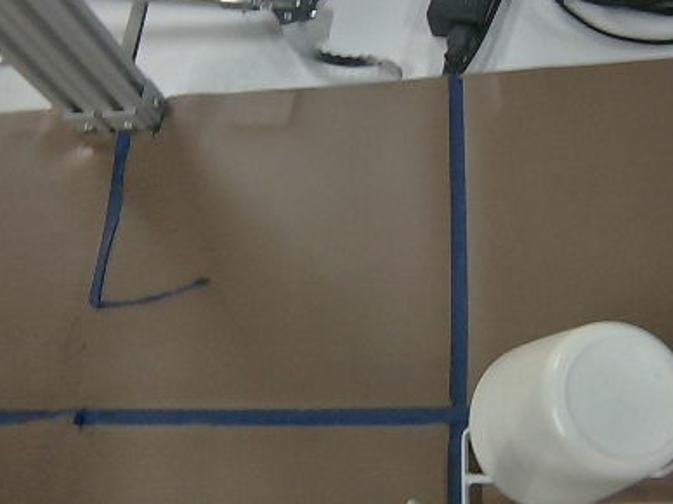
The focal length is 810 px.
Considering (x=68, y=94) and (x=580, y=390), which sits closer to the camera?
(x=580, y=390)

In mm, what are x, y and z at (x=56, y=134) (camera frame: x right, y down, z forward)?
(-206, -87, 620)

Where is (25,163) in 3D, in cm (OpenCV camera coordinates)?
(-22.7, -6.5, 61.7)

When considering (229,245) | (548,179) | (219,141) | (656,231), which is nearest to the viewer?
(656,231)

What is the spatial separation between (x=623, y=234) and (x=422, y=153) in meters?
0.141

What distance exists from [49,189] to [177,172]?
0.322 ft

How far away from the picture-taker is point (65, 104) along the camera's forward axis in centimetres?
57.7

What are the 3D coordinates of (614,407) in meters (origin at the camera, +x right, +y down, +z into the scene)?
(0.100, 0.057, 0.284)

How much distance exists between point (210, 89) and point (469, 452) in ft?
1.314

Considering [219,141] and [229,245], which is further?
[219,141]

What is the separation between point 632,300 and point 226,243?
261 millimetres

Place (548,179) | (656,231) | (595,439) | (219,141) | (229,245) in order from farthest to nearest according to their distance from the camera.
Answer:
(219,141) → (229,245) → (548,179) → (656,231) → (595,439)

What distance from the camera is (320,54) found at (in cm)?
67.1

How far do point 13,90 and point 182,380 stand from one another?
389mm

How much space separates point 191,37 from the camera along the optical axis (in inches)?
28.74

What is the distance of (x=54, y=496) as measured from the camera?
500 millimetres

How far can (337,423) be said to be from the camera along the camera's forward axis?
0.471 metres

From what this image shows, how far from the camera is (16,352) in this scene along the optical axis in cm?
55.1

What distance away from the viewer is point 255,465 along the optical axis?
18.68 inches

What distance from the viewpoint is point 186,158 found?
579 millimetres

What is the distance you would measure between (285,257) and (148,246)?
98 mm

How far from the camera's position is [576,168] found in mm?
494

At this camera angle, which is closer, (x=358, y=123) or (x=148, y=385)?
(x=148, y=385)
